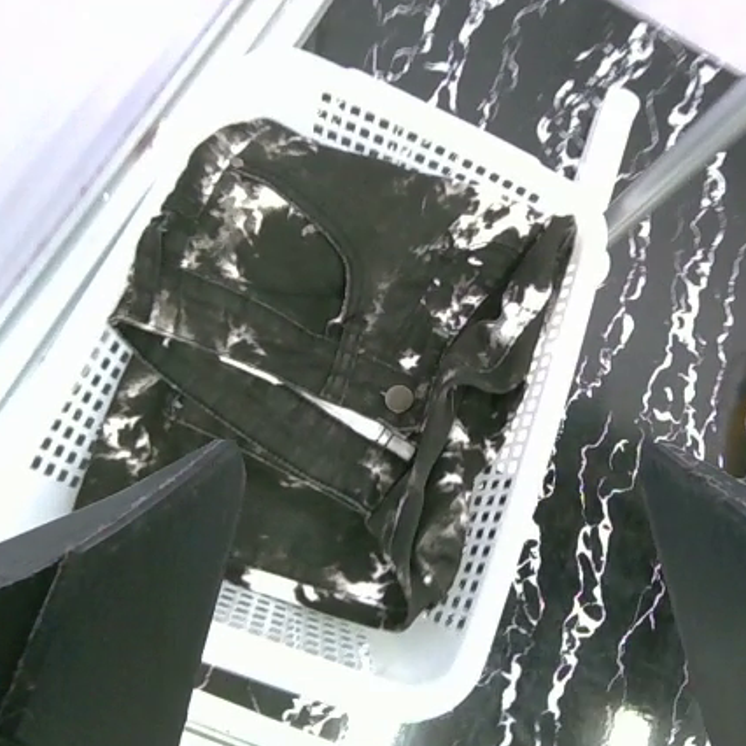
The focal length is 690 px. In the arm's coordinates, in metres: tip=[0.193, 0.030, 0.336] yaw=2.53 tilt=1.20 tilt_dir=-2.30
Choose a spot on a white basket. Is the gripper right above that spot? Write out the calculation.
White basket: pixel (471, 636)
Going straight down, the gripper lands at: (319, 534)
Offset right in the image ≈ 0.077 m
Offset up in the image ≈ -0.054 m
Image right, in the arm's axes = (cos(yaw), sin(yaw)) = (cos(2.53), sin(2.53)) = (-0.819, 0.574)
Image up, in the arm's axes = (-sin(yaw), cos(yaw)) = (-0.574, -0.819)
Move = offset right * image right + offset up * image up = 0.077 * (-0.819, 0.574) + (-0.054) * (-0.574, -0.819) = (-0.032, 0.088) m
Target = tip + move = (0.193, 0.030) + (-0.032, 0.088) = (0.161, 0.118) m
Distance to move = sqrt((-0.032)^2 + 0.088^2) = 0.094 m
Lined up (within 0.02 m)? 0.094 >= 0.02, so no
